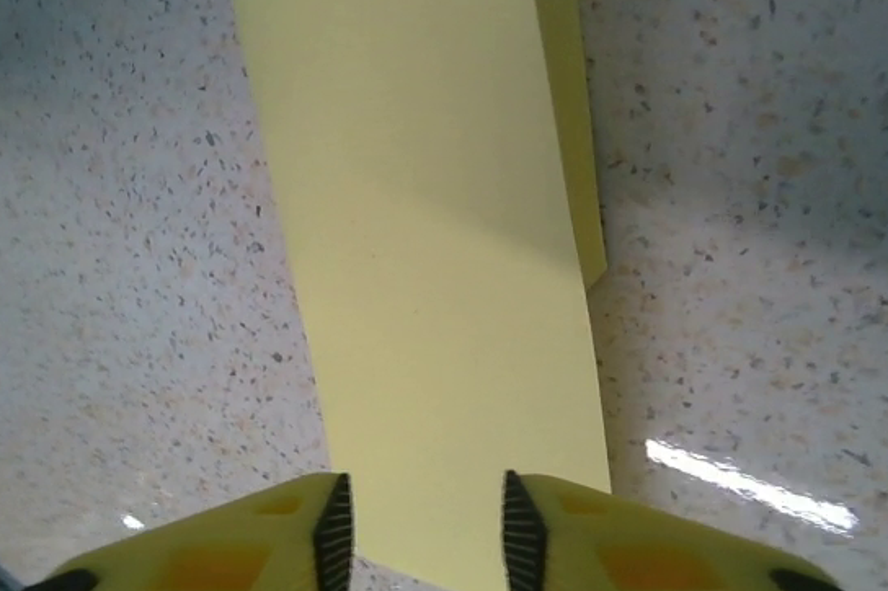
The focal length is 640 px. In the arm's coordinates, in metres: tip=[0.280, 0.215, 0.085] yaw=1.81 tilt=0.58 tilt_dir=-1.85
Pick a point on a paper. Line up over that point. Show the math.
Paper: pixel (425, 244)
Going straight down, the gripper lands at: (560, 372)
Gap right in the picture ~ -0.034 m
Gap up in the picture ~ 0.028 m
Picture right, in the arm's axes = (cos(yaw), sin(yaw)) = (cos(1.81), sin(1.81)) = (-0.237, 0.972)
Picture up, in the arm's axes = (-sin(yaw), cos(yaw)) = (-0.972, -0.237)
Move = gap right * picture right + gap up * picture up = -0.034 * (-0.237, 0.972) + 0.028 * (-0.972, -0.237) = (-0.019, -0.040) m
New position = tip + move = (0.280, 0.215) + (-0.019, -0.040) = (0.261, 0.175) m
Length of the move = sqrt((-0.019)**2 + (-0.040)**2) = 0.044 m
Lined up to begin with (within 0.02 m)? 0.044 >= 0.02, so no
